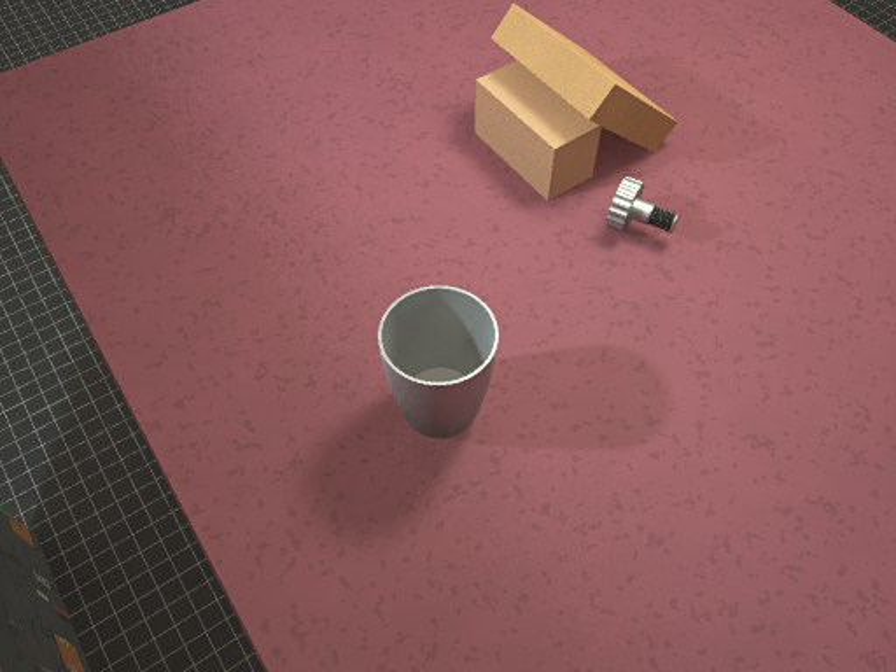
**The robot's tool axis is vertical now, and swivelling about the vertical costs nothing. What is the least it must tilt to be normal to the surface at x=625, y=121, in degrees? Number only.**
90

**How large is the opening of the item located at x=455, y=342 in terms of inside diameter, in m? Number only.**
0.078

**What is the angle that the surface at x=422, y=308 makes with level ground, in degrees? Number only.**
87

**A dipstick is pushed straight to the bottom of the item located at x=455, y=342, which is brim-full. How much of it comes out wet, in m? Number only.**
0.091

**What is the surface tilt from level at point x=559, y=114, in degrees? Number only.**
0

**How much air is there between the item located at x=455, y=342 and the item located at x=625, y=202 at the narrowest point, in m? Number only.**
0.190

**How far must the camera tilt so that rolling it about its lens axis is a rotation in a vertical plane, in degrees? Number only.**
56

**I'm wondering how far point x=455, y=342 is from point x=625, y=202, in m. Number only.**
0.207

